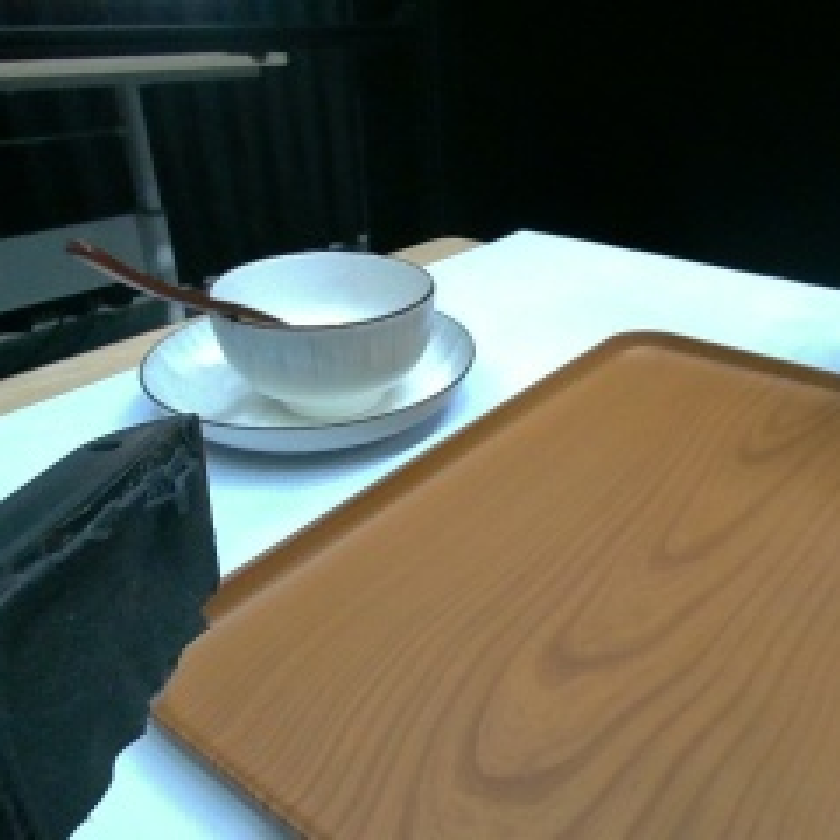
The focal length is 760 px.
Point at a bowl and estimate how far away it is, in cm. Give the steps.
Position in the image: (327, 362)
Edge pixels: (218, 336), (428, 336)
Apparent span = 428 - 218 = 210 px
Actual span ≈ 10.0 cm
Distance from the camera = focal length × actual span / apparent span = 760 × 10.0 / 210 = 36.2 cm
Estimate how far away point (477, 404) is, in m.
0.44
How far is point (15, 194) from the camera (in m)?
1.85
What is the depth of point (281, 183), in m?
2.48
